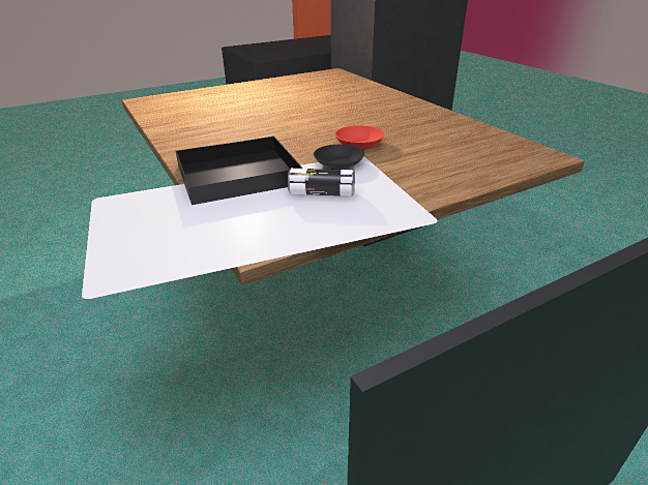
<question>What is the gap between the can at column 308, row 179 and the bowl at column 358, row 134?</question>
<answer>184 millimeters.</answer>
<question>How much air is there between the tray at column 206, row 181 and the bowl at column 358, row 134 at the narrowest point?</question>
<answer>145 millimeters.</answer>
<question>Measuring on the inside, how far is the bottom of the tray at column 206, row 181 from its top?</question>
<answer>36 millimeters.</answer>
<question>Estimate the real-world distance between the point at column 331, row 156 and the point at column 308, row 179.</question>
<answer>210 millimeters.</answer>
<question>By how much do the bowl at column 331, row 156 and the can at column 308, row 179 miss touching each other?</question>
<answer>67 millimeters.</answer>
